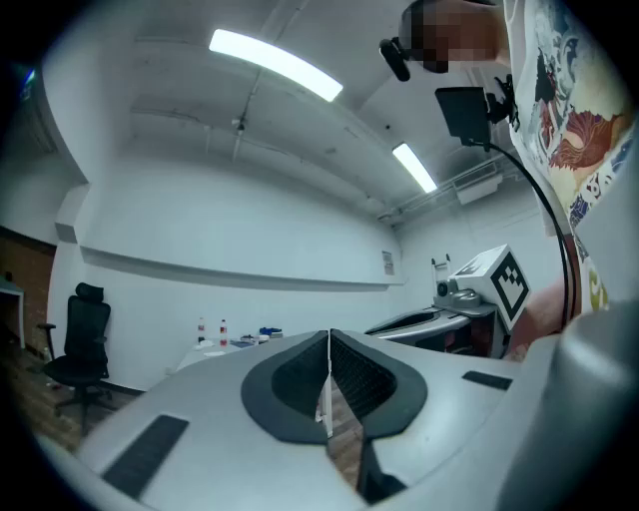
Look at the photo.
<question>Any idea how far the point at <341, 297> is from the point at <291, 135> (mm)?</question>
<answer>2649 mm</answer>
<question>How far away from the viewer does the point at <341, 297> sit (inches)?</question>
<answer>97.8 in</answer>
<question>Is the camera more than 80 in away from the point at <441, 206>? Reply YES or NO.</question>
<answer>YES</answer>
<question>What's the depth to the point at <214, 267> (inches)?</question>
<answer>55.7 in</answer>
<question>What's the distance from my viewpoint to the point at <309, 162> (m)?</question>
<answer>2.011 m</answer>
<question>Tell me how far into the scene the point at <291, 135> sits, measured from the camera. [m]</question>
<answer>1.802 m</answer>
